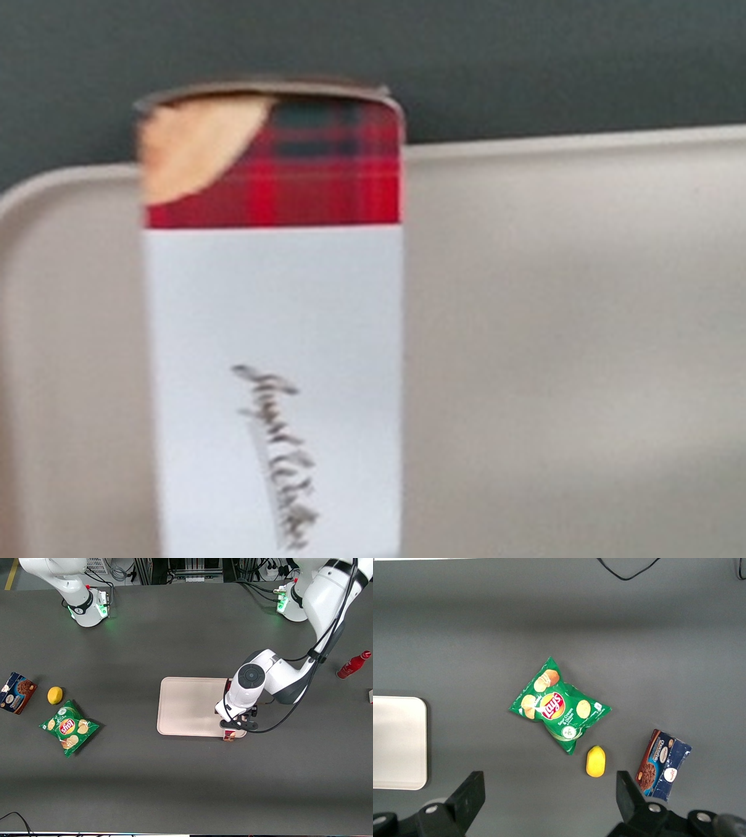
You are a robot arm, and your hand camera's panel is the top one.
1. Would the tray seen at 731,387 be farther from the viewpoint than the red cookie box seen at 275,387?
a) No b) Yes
b)
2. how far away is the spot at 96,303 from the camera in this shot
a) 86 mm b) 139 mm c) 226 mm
c)
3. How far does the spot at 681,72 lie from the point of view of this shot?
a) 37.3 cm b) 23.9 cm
b)
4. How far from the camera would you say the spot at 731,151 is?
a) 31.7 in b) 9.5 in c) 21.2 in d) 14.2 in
b)
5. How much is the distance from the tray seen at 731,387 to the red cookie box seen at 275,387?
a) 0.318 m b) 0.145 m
b)
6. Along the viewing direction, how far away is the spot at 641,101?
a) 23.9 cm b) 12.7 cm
a)
